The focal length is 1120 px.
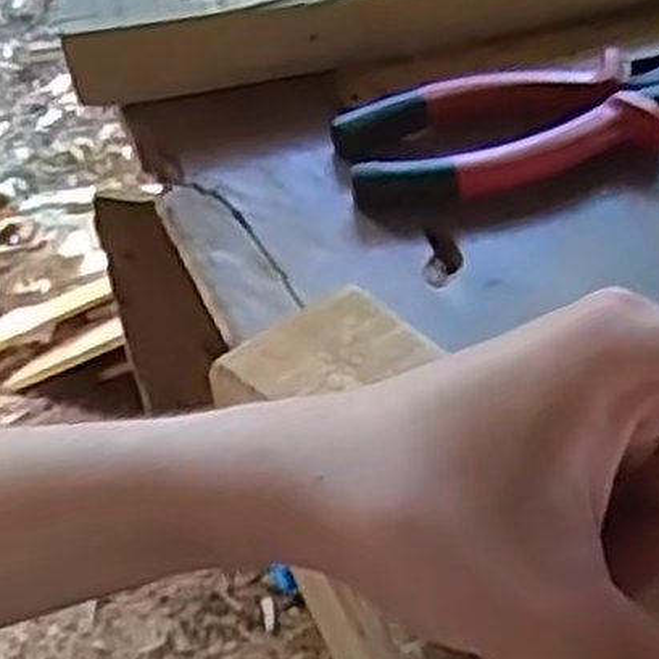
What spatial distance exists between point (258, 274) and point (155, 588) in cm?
85.3

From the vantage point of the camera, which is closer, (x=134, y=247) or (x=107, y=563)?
(x=107, y=563)

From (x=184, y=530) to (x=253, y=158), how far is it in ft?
0.753

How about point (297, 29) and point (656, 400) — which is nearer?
point (656, 400)

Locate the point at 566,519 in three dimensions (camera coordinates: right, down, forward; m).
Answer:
(0.052, 0.041, 0.244)

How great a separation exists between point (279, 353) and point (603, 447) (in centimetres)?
12.7

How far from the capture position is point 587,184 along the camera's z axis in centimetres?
44.1

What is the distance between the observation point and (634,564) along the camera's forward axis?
0.903ft

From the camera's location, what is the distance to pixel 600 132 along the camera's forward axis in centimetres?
44.8

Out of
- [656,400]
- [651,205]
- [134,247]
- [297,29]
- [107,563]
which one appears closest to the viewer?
[656,400]

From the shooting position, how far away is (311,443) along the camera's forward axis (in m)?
0.271

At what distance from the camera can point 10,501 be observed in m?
0.292

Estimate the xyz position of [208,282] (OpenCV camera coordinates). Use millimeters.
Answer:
(-45, -18, 423)

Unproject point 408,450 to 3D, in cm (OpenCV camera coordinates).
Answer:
(1.8, 2.8, 25.9)

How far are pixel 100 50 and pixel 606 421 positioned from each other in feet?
1.025

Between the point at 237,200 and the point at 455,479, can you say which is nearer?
the point at 455,479

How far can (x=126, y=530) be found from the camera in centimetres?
28.7

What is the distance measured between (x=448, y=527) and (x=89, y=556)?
0.102 metres

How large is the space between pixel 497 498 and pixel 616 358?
1.60 inches

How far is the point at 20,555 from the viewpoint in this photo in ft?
0.978

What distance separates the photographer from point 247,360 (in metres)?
0.346

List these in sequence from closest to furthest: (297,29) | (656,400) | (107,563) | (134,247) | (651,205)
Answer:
(656,400) < (107,563) < (651,205) < (297,29) < (134,247)

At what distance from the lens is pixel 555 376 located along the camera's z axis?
0.248 metres
